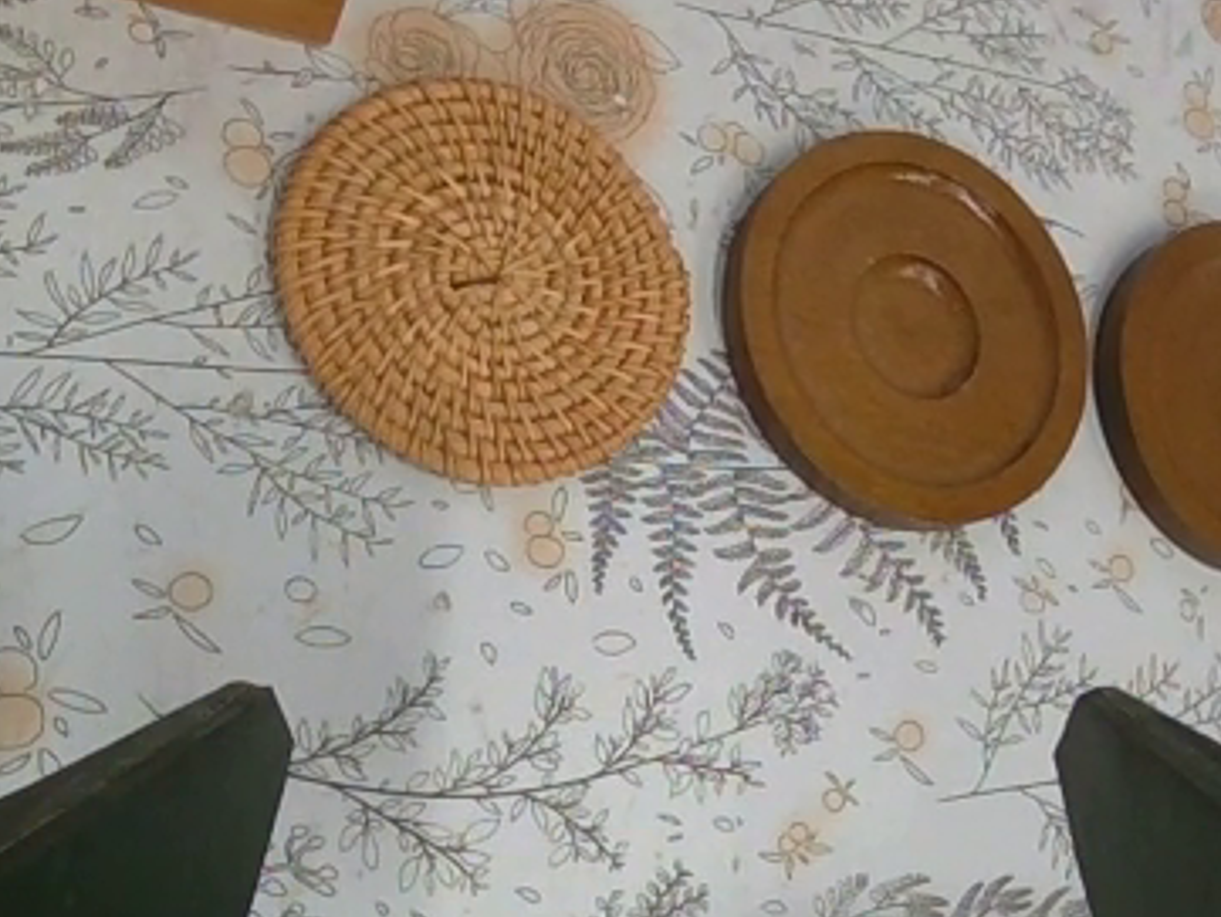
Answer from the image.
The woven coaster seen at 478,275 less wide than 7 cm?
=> no
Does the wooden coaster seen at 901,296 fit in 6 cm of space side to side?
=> no
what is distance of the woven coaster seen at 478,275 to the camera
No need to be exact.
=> around 31 cm
